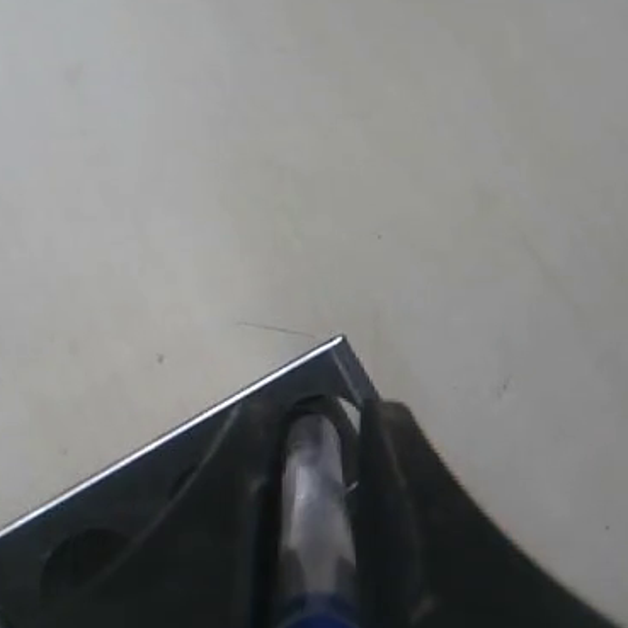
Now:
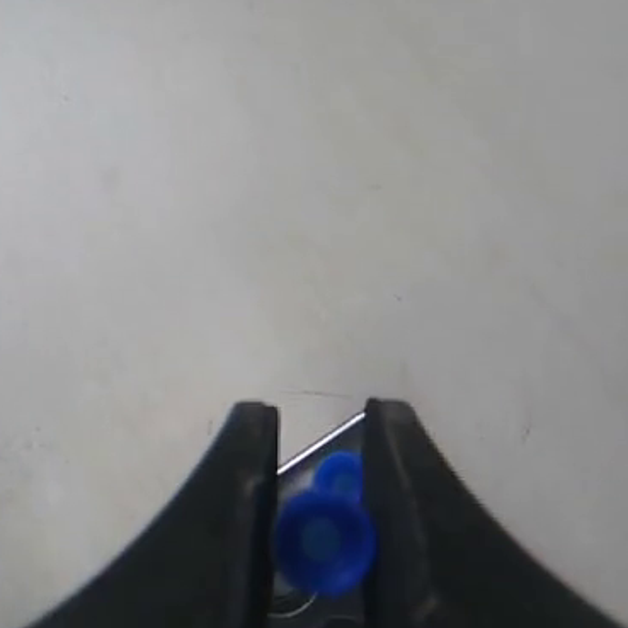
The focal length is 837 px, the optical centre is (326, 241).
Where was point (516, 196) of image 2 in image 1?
[512, 141]
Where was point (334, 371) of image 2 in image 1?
[302, 309]
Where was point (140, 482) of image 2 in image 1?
[80, 410]
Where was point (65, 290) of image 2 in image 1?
[13, 195]
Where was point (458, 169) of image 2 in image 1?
[453, 106]
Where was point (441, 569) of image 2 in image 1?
on the gripper
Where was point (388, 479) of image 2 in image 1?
on the gripper
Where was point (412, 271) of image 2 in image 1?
[395, 210]
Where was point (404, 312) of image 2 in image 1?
[382, 253]
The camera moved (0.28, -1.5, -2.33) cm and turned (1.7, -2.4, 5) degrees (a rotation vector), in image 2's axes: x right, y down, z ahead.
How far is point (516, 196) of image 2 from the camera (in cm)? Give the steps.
Same point in image 1: (512, 141)
Lens distortion: small
With the camera's turn undone = (512, 141) rotated by (-1.7, 2.4, -5) degrees = (540, 148)
Disparity in y = 148 - 196 = -48 px
Pixels from centre = 148 - 241 = -93 px
Depth = (focal length * move down - pixels from centre * move ahead) / disparity = (837 * (-1.5) - (-93) * (-2.33)) / (-48) = (-1255.5 - 216.69) / (-48) = -1472.19 / (-48) = 30.7 cm
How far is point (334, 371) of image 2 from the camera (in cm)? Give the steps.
Same point in image 1: (302, 309)
Lens distortion: small
With the camera's turn undone = (302, 309) rotated by (-1.7, 2.4, -5) degrees = (344, 334)
Disparity in y = 334 - 371 = -37 px
Pixels from centre = 334 - 241 = 93 px
Depth = (focal length * move down - pixels from centre * move ahead) / disparity = (837 * (-1.5) - 93 * (-2.33)) / (-37) = (-1255.5 - (-216.69)) / (-37) = -1038.81 / (-37) = 28.1 cm
